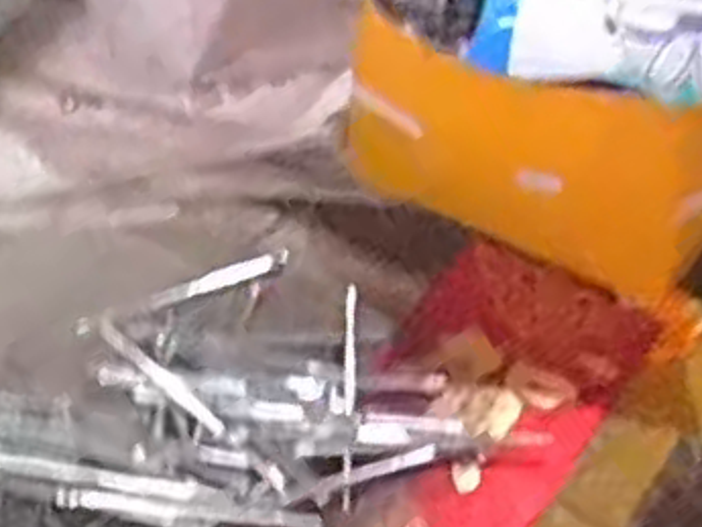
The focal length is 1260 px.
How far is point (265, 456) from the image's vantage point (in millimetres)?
444

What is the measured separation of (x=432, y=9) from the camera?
51.9 centimetres

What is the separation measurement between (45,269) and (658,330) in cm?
24.8

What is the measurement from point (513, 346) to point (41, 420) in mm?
178

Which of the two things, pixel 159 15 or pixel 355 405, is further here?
pixel 159 15

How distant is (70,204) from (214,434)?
5.69 inches

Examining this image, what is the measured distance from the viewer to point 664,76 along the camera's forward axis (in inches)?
16.99

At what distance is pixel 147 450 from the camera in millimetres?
447

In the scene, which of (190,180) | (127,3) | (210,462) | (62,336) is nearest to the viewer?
(210,462)

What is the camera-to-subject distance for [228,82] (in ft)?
1.936

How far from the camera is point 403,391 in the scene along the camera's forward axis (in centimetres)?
46.3

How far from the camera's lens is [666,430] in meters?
0.462

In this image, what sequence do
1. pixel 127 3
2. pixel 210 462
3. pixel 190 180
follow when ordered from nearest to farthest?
pixel 210 462
pixel 190 180
pixel 127 3

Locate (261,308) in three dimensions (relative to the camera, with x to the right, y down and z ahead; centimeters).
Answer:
(-3.5, 1.8, 49.9)

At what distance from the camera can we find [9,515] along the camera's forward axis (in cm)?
43.1

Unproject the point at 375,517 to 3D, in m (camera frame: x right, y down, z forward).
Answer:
(0.008, 0.086, 0.430)

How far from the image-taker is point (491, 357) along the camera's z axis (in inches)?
18.90

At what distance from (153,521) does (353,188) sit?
0.183 meters

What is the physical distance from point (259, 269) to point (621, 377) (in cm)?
15.3

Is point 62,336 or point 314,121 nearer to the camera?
point 62,336

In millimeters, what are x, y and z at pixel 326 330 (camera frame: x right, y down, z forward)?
(-9, 26, 483)

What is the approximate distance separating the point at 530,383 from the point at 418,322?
51 mm
